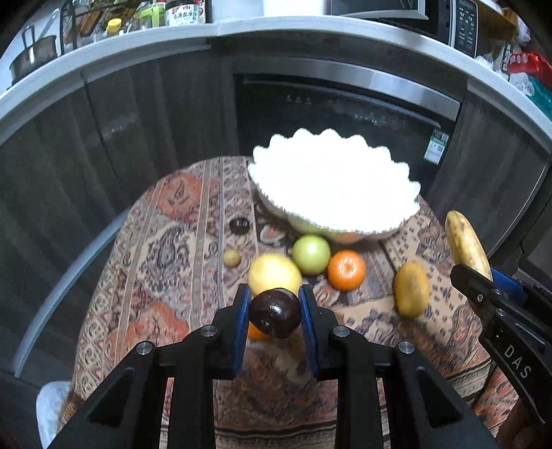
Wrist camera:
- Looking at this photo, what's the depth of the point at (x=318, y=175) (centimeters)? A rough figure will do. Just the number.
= 42
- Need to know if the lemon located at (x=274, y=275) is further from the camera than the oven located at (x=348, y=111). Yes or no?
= no
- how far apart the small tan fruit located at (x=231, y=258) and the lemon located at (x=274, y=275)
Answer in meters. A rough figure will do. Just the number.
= 0.08
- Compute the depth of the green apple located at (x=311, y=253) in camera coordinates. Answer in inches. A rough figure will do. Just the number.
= 10
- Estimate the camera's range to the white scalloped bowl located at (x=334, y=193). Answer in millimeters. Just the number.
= 380
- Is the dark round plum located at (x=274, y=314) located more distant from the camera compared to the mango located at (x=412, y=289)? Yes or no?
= no
